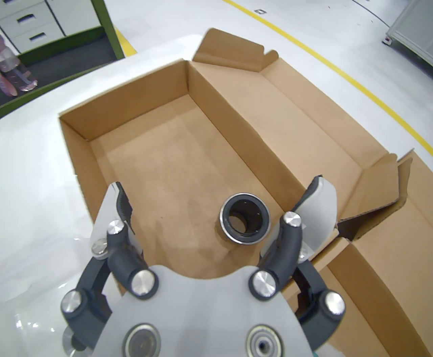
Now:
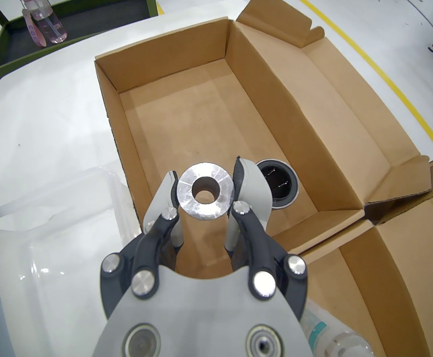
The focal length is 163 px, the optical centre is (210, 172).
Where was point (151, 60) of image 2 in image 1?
[116, 107]
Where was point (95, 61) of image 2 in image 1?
[59, 117]
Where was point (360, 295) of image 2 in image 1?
[356, 308]
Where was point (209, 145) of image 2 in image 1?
[183, 181]
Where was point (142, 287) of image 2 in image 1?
on the gripper
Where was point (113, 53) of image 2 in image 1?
[76, 108]
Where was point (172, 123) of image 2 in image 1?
[144, 164]
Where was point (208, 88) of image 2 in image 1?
[176, 125]
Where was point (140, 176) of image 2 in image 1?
hidden
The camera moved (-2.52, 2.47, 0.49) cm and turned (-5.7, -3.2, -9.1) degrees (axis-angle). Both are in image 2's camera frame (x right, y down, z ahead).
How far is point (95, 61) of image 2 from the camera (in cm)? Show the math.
Same point in image 1: (59, 117)
Lens distortion: too large to triangulate
Depth by eye: about 21.5 cm
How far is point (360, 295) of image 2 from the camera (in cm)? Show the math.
Same point in image 1: (356, 308)
Lens distortion: too large to triangulate
Depth by eye: about 18.6 cm
